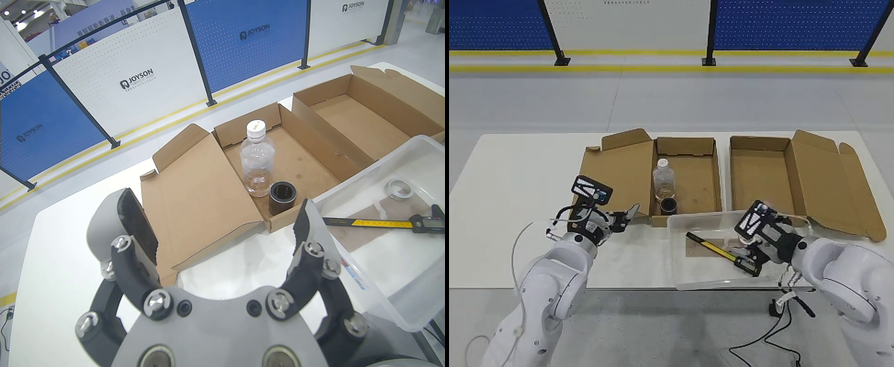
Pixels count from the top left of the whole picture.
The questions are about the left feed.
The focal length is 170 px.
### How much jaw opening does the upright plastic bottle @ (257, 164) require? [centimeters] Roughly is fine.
Approximately 6 centimeters.

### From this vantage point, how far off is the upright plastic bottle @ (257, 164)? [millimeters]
The depth is 306 millimeters.

